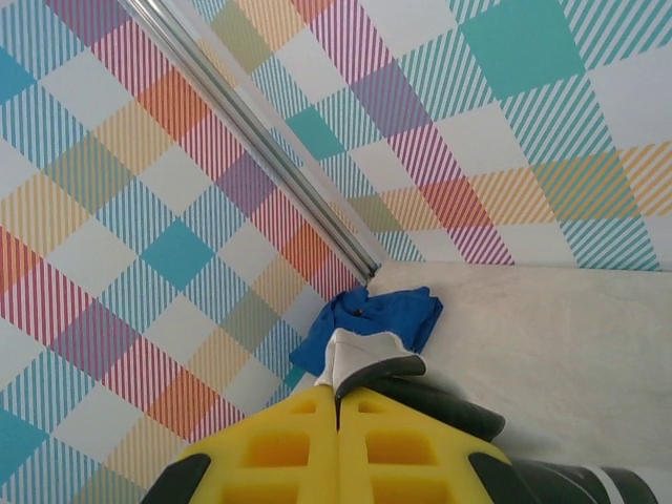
Question: Order point 37,432 and point 473,16 by distance to the camera: which is closest?
Answer: point 473,16

Question: Taking depth into account, what's the distance between point 473,16 and point 499,323? Report lengths in m. Number only.
Answer: 0.367

Question: between point 165,34 and point 442,34 which is further from camera
Answer: point 165,34

Question: If I drew a straight line from point 165,34 to point 232,305, how long would it be? Report lengths in m. Number only.
Answer: 0.453

Question: How far is point 37,432 located from point 357,44? Report lengths in m. Number only.
Answer: 0.658

Question: Could you estimate how far point 232,305 is from the camera? Report lengths in m. Number only.
Answer: 0.725

Question: Looking at this photo, what's the depth of point 499,323? Report lengths in m. Number only.
Answer: 0.546

Question: Find the depth of point 357,44. Report lengths in m. Number only.
Answer: 0.480

